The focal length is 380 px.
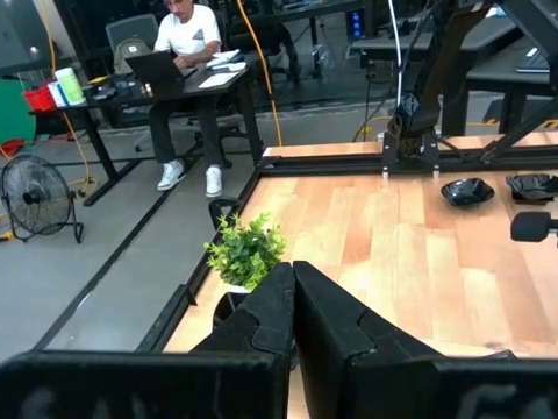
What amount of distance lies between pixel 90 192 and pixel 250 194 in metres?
2.157

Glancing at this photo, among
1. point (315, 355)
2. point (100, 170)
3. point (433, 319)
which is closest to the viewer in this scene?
point (315, 355)

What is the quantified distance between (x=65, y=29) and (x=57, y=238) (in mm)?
2122

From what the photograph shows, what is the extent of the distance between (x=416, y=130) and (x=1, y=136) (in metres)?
3.946

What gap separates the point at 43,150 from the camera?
3479 mm

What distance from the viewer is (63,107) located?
6.974 ft

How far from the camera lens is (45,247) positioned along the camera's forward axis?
2.121 metres

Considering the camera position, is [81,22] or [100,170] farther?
[81,22]

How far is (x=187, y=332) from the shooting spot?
1.839ft

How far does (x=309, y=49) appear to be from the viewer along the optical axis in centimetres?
353.6

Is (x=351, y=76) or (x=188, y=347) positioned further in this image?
(x=351, y=76)

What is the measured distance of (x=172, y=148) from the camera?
8.247 feet

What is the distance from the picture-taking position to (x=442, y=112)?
116.8cm

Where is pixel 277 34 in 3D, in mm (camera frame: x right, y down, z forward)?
(-20, -1587, 3424)

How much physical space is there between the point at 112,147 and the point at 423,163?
10.063 ft

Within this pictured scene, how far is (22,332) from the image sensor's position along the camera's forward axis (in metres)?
1.578

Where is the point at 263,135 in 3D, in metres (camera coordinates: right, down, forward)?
(-0.129, -0.586, 2.998)

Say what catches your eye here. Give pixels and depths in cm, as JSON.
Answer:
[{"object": "table", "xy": [193, 85], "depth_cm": 202.9}]
